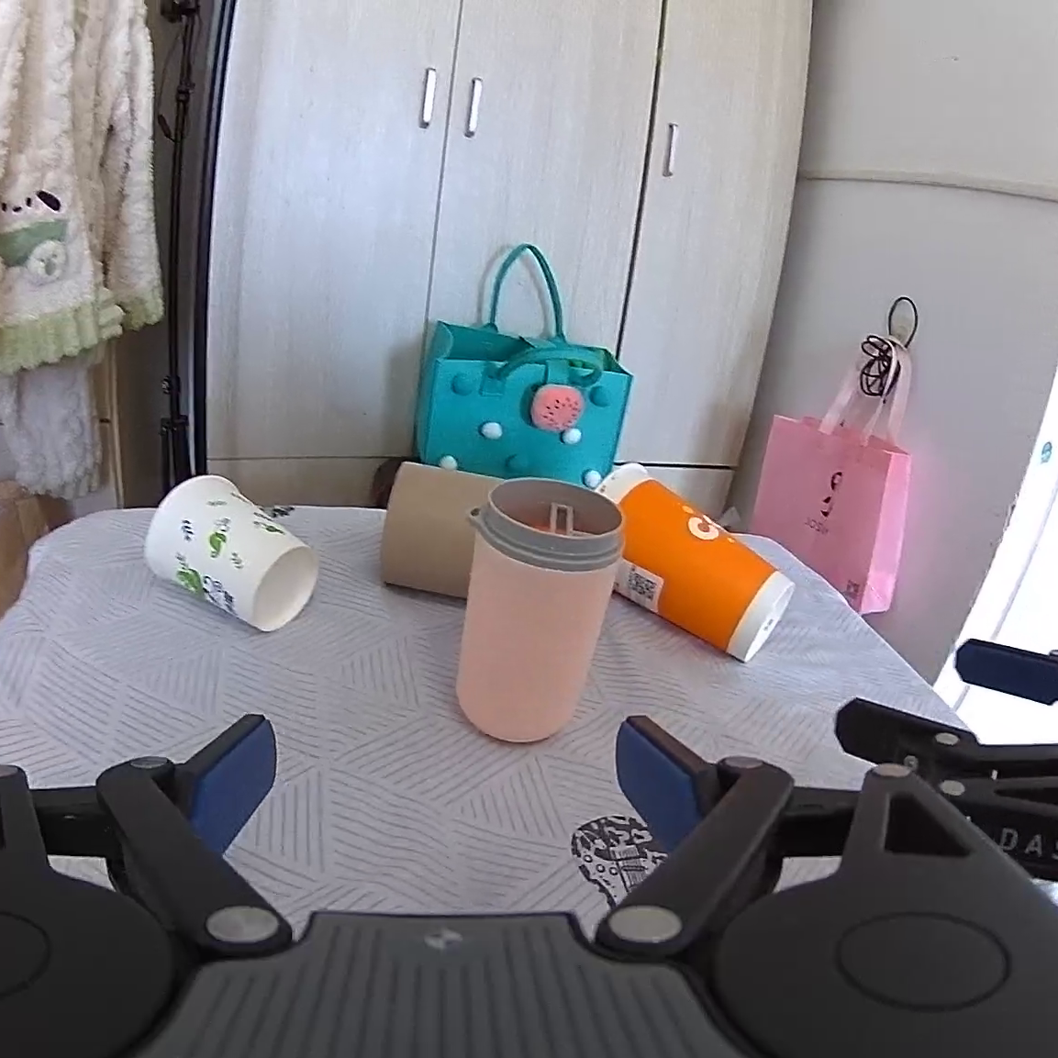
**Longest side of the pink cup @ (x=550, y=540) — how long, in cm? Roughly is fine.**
12 cm

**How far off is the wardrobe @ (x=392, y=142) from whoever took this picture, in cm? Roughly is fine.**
88 cm

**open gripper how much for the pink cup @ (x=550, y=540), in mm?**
59 mm

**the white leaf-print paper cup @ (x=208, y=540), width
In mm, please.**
59 mm

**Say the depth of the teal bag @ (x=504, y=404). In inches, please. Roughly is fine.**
36 in

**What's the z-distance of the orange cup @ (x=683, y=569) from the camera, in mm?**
400 mm

